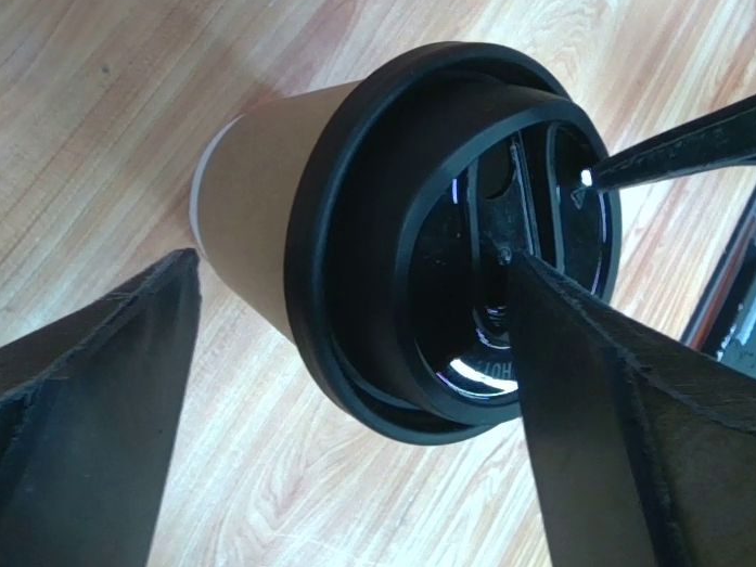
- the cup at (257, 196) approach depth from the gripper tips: 0.8 in
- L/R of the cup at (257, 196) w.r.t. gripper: left
